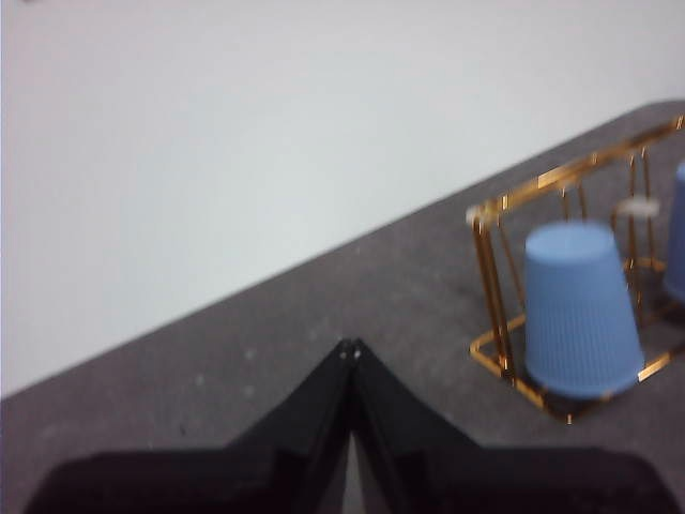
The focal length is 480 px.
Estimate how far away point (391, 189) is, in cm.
83.2
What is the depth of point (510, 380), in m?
0.44
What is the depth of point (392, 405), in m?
0.09
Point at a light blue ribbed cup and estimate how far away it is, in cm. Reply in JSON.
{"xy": [583, 353], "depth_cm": 33.5}
